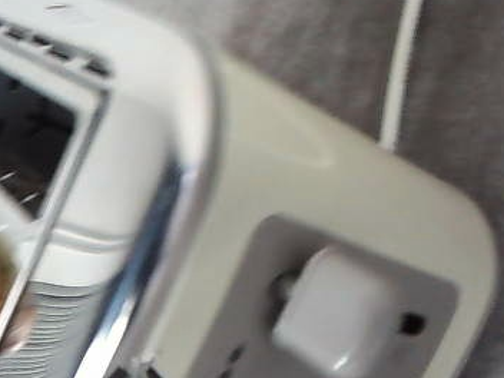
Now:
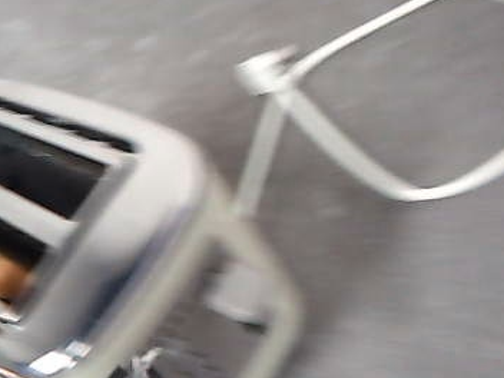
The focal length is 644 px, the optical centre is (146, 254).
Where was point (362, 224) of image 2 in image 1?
out of view
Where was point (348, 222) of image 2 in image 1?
out of view
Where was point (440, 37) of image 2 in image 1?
out of view
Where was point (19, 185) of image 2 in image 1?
out of view
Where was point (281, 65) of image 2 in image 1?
out of view
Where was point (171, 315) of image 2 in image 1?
[206, 375]
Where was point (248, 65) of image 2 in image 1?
out of view
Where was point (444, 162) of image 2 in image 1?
out of view
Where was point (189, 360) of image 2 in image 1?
out of view
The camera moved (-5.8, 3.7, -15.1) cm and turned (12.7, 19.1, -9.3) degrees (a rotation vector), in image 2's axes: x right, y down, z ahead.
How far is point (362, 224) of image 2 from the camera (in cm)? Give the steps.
Match in image 1: out of view, so can't triangulate
Estimated depth ~ 44.8 cm
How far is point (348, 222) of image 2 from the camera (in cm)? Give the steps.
Match in image 1: out of view, so can't triangulate
Estimated depth ~ 45.3 cm
